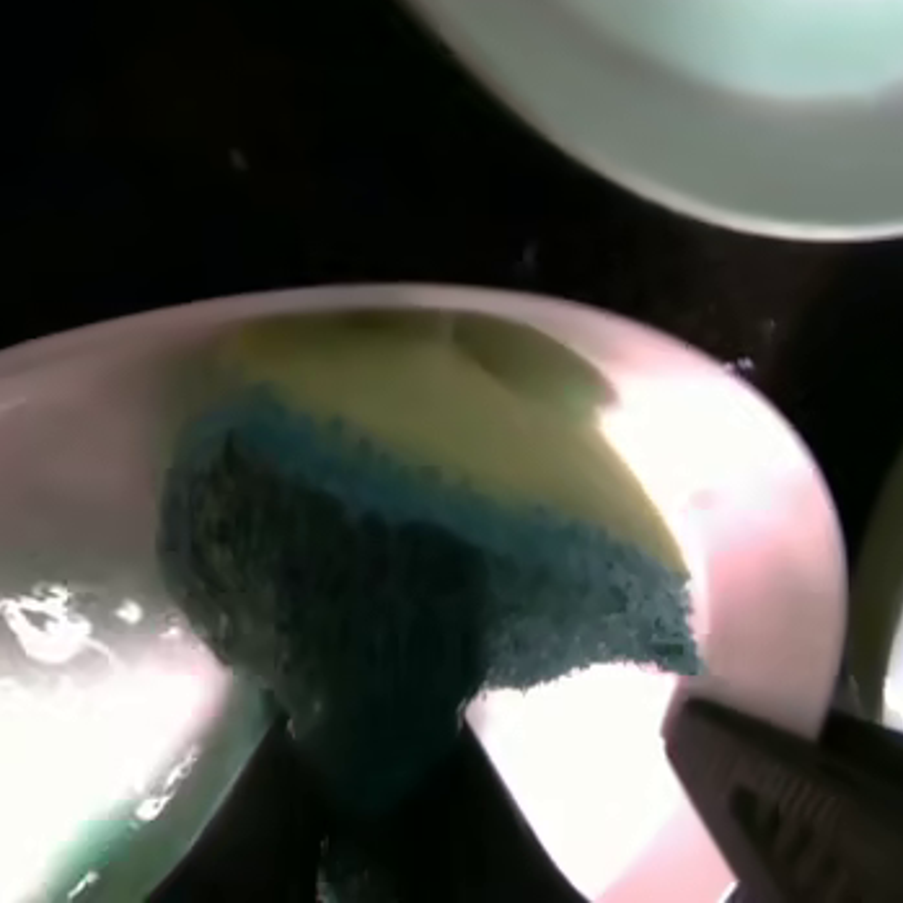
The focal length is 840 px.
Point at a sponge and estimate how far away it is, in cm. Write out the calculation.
Pixel: (417, 542)
Opposite edges: (312, 316), (479, 689)
Size in pixels = √((479 - 312)² + (689 - 316)²) = 409 px
Physical size ≈ 4.5 cm
Distance = focal length · physical size / size in pixels = 840 · 4.5 / 409 = 9.2 cm
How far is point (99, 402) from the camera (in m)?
0.09
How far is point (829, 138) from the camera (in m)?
0.10
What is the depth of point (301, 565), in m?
0.09
